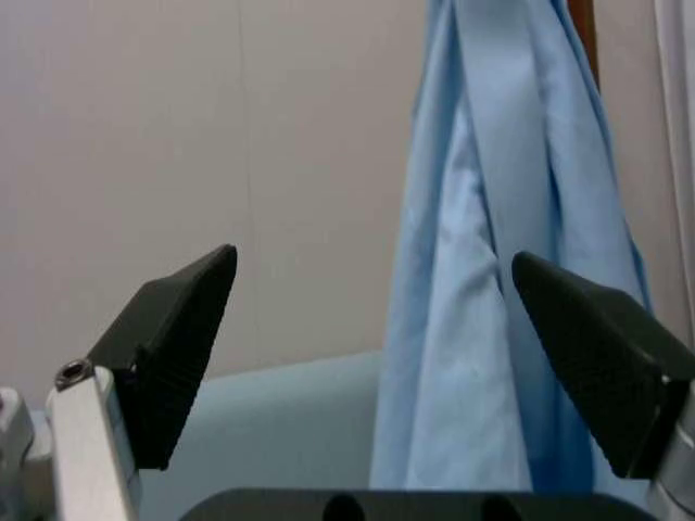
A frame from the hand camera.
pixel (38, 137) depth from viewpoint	60.3cm
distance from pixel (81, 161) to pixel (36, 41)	16.9cm
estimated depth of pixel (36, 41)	60.7cm
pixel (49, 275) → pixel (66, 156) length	15.7cm
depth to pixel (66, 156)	61.2cm
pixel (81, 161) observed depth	61.8cm
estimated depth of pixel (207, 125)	67.8cm
